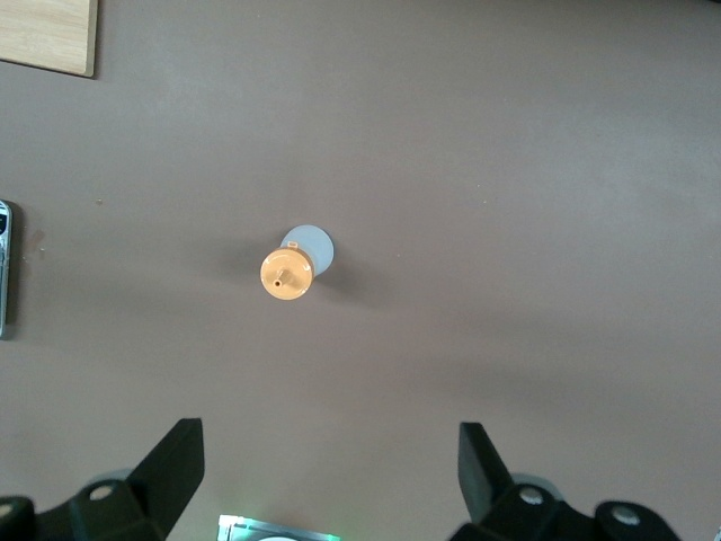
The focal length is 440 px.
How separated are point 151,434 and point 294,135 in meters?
0.495

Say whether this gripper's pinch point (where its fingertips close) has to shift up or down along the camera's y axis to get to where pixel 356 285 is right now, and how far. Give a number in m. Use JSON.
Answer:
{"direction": "up", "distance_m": 0.041}

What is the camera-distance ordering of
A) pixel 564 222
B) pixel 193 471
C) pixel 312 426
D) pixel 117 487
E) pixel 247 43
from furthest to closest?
pixel 312 426 → pixel 564 222 → pixel 247 43 → pixel 193 471 → pixel 117 487

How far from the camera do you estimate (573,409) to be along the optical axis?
64.0 centimetres

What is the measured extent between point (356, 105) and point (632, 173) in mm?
373

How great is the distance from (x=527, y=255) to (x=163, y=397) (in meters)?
0.567

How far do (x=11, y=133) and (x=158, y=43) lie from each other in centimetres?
23.4

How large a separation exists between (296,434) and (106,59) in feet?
1.889

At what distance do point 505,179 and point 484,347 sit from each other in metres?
0.236

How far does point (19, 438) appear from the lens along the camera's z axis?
26.24 inches

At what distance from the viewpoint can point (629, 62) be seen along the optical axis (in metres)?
0.543

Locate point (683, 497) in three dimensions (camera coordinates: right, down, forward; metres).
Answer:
(0.493, 0.347, 0.667)

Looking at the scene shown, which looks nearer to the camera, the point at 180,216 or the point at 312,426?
the point at 180,216

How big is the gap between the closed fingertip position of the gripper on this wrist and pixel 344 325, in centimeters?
45.7

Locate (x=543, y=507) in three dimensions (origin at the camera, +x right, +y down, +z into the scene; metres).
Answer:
(0.041, 0.054, 0.100)

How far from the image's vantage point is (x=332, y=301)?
2.013ft

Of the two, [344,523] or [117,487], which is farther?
[344,523]

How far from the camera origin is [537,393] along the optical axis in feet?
2.088

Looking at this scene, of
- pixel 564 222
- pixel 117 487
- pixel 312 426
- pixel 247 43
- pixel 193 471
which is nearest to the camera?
pixel 117 487

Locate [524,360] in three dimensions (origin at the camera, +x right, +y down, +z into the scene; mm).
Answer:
(232, 126, 626)

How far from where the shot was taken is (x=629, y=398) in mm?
635

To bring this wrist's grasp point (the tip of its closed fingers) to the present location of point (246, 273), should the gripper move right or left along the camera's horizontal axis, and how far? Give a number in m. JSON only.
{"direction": "left", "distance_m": 0.152}

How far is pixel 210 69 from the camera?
553 millimetres

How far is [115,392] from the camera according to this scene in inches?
25.52

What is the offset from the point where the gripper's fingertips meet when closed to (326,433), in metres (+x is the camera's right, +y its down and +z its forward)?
(-0.045, 0.183, 0.492)

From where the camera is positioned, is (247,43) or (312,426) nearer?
(247,43)

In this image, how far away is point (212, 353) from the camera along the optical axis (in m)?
0.632
